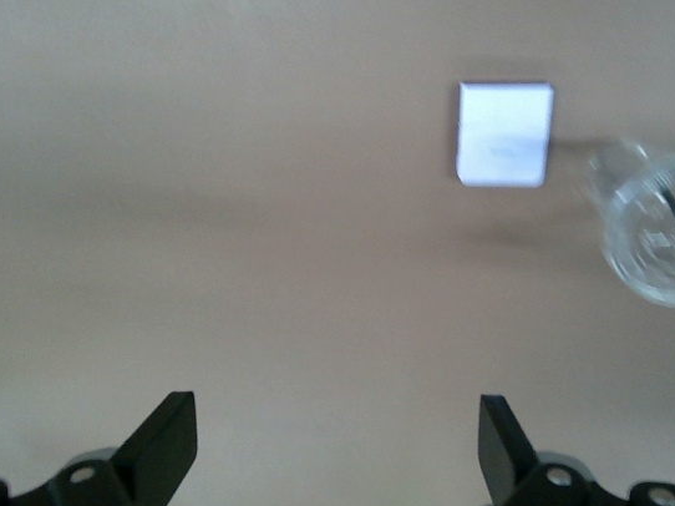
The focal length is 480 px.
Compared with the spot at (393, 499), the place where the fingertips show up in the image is higher.
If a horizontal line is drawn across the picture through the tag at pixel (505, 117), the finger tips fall below it.
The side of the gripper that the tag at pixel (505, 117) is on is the right.
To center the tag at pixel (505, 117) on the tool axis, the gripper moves 126 mm right and 127 mm up.
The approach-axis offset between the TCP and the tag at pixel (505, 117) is 265 mm.
